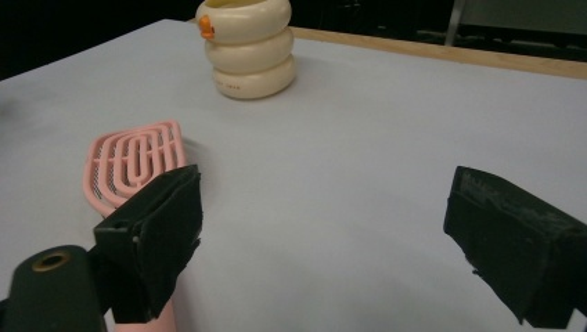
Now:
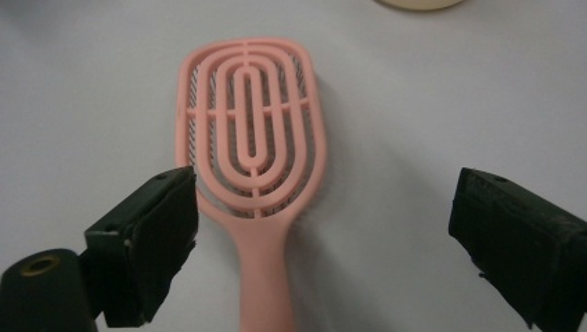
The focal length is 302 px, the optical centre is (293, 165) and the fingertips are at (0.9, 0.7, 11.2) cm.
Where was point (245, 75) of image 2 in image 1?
[137, 140]
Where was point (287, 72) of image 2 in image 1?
[163, 133]
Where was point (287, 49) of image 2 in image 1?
[165, 123]
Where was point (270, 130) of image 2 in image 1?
[150, 162]
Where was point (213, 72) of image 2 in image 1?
[115, 142]
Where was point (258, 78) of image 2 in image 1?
[145, 140]
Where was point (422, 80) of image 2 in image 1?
[264, 131]
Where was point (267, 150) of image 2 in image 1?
[148, 172]
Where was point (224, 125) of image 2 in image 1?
[119, 164]
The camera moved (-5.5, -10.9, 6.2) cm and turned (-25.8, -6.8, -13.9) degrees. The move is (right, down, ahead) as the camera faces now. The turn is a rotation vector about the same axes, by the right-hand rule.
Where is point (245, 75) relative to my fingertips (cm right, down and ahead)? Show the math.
Same point in image 1: (137, 140)
Lens distortion: small
Without the rotation = (137, 140) rotated by (25.8, 6.8, 13.9) degrees = (186, -46)
Parallax in y = -46 - 75 = -121 px
Pixels from centre = -46 - 165 = -211 px
Depth = (focal length * move down - pixels from centre * move ahead) / parallax = (302 * (-10.9) - (-211) * 6.2) / (-121) = (-3291.8 - (-1308.2)) / (-121) = -1983.6 / (-121) = 16.4 cm
Right of the camera = (x - centre x) * depth / focal length = (245 - 293) * 16.4 / 302 = -2.6 cm
Down from the camera = (y - centre y) * depth / focal length = (75 - 165) * 16.4 / 302 = -4.9 cm
Offset = (right, down, depth) - fingertips = (-2.6, -4.9, 16.4) - (0.9, 0.7, 11.2) = (-3.5, -5.6, 5.2) cm
Between the fingers? no
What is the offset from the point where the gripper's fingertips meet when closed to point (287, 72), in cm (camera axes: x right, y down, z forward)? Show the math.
Same point in image 1: (163, 133)
Lens distortion: small
Without the rotation = (163, 133) rotated by (25.8, 6.8, 13.9) degrees = (215, -49)
Parallax in y = -49 - 72 = -121 px
Pixels from centre = -49 - 165 = -214 px
Depth = (focal length * move down - pixels from centre * move ahead) / parallax = (302 * (-10.9) - (-214) * 6.2) / (-121) = (-3291.8 - (-1326.8)) / (-121) = -1965 / (-121) = 16.2 cm
Right of the camera = (x - centre x) * depth / focal length = (287 - 293) * 16.2 / 302 = -0.3 cm
Down from the camera = (y - centre y) * depth / focal length = (72 - 165) * 16.2 / 302 = -5.0 cm
Offset = (right, down, depth) - fingertips = (-0.3, -5.0, 16.2) - (0.9, 0.7, 11.2) = (-1.2, -5.7, 5.0) cm
Between the fingers? no
